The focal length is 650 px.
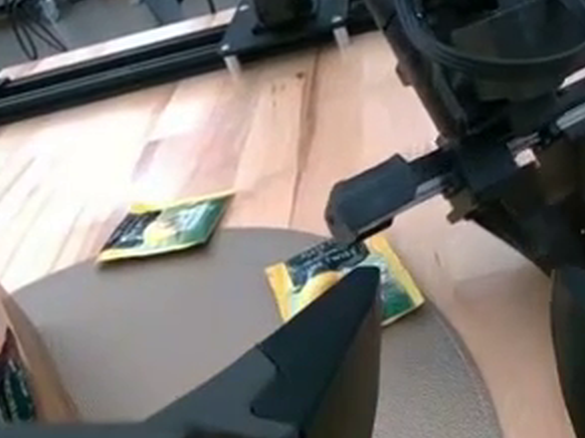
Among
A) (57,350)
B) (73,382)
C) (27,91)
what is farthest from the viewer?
(27,91)

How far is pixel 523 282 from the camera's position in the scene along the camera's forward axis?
29.8cm

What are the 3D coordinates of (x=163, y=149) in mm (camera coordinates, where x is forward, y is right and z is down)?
(542, -99, -56)

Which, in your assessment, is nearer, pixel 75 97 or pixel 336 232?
pixel 336 232

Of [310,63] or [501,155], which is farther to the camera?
[310,63]

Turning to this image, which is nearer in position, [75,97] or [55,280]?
[55,280]

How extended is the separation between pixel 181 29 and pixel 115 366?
0.505 m

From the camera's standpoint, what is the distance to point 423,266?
331mm

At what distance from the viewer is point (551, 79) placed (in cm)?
21.8

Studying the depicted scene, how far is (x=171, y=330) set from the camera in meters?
0.361

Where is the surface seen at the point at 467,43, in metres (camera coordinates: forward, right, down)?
(0.225, 0.063, -0.063)

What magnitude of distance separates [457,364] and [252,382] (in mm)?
223

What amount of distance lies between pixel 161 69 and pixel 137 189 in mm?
202

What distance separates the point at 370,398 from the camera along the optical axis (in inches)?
3.75

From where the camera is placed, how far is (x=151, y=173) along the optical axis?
0.516 meters

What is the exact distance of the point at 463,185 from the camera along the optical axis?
0.863 feet

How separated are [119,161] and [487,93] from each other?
0.374m

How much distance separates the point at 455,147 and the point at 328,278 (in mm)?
105

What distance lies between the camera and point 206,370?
0.327 m

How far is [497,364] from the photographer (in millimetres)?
268

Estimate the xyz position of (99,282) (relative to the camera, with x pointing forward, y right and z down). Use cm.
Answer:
(42.0, -11.3, 3.7)

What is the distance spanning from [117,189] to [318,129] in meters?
0.156

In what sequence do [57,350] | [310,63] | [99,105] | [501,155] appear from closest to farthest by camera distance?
1. [501,155]
2. [57,350]
3. [310,63]
4. [99,105]
